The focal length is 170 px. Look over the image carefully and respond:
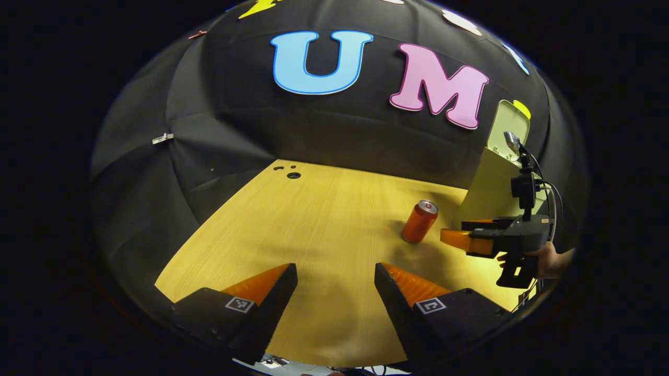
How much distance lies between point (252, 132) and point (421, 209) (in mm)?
647

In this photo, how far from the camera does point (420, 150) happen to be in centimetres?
51.7

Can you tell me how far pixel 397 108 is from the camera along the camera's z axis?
0.44m

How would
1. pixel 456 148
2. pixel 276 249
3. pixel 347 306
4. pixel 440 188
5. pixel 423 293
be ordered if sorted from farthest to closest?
1. pixel 440 188
2. pixel 456 148
3. pixel 276 249
4. pixel 347 306
5. pixel 423 293

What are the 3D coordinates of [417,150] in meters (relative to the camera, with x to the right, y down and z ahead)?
(0.296, -0.166, 0.523)

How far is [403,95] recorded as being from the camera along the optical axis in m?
0.40

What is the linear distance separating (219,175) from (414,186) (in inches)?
32.67

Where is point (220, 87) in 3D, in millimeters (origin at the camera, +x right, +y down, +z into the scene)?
(-407, -427, 379)

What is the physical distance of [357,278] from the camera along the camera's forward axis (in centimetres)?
28.0

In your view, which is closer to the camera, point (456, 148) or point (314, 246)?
point (314, 246)

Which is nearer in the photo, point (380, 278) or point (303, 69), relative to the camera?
point (380, 278)

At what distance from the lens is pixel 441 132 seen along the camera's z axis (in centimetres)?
45.0

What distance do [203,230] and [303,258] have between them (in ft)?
0.93

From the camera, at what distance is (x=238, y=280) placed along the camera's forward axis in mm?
239

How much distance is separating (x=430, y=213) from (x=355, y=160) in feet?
1.27

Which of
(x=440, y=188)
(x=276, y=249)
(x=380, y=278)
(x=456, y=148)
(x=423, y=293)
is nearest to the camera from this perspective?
(x=423, y=293)

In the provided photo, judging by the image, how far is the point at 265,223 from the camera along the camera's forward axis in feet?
1.28

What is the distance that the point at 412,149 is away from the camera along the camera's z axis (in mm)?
527

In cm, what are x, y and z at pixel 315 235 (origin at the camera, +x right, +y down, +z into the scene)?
(-4.3, 11.4, 37.1)

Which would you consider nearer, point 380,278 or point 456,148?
point 380,278

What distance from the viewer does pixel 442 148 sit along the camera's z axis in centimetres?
48.7

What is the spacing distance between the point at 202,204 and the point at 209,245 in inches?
18.49

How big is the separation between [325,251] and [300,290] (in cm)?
11.2
